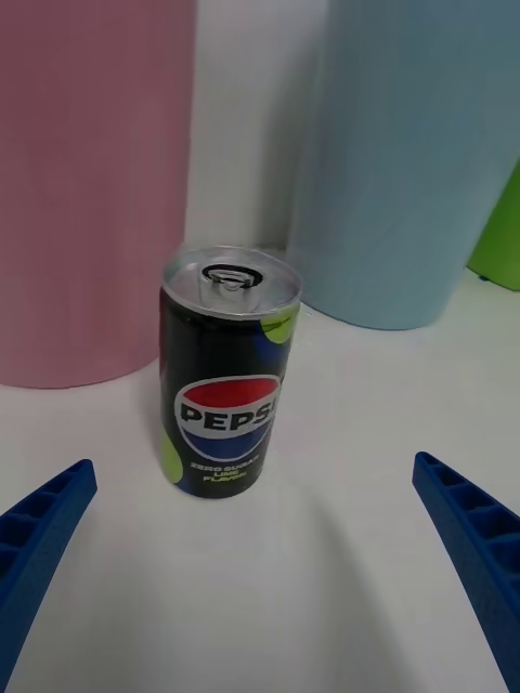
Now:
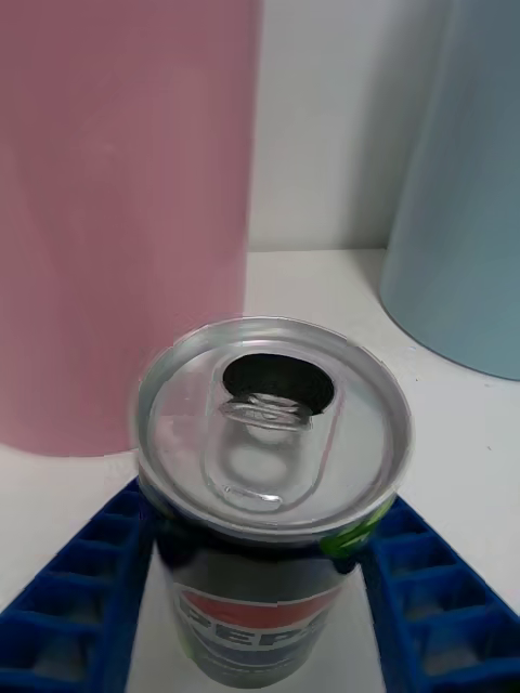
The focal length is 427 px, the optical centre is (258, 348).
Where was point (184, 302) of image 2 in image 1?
[147, 263]
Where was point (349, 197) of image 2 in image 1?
[256, 206]
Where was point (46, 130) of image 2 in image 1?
[71, 141]
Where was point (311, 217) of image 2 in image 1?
[227, 222]
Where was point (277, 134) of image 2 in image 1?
[198, 156]
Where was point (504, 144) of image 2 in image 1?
[351, 164]
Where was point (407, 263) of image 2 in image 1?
[300, 249]
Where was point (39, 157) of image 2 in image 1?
[65, 157]
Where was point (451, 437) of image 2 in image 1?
[336, 365]
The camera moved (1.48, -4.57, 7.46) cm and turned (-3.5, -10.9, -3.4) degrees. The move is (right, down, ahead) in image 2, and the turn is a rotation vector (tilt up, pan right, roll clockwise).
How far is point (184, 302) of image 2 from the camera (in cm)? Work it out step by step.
Match in image 1: (147, 263)
Lens distortion: small
Corrected for the turn = (147, 263) rotated by (3.5, 10.9, 3.4) degrees = (235, 234)
Disparity in y = 234 - 302 = -68 px
Pixels from centre = 234 - 348 = -114 px
Depth = (focal length * move down - pixels from centre * move ahead) / disparity = (427 * (-4.57) - (-114) * 7.46) / (-68) = (-1951.39 - (-850.44)) / (-68) = -1100.95 / (-68) = 16.2 cm
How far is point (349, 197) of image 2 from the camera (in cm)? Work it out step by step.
Match in image 1: (256, 206)
Lens distortion: small
Corrected for the turn = (256, 206) rotated by (3.5, 10.9, 3.4) degrees = (349, 176)
Disparity in y = 176 - 197 = -21 px
Pixels from centre = 176 - 348 = -172 px
Depth = (focal length * move down - pixels from centre * move ahead) / disparity = (427 * (-4.57) - (-172) * 7.46) / (-21) = (-1951.39 - (-1283.12)) / (-21) = -668.27 / (-21) = 31.8 cm
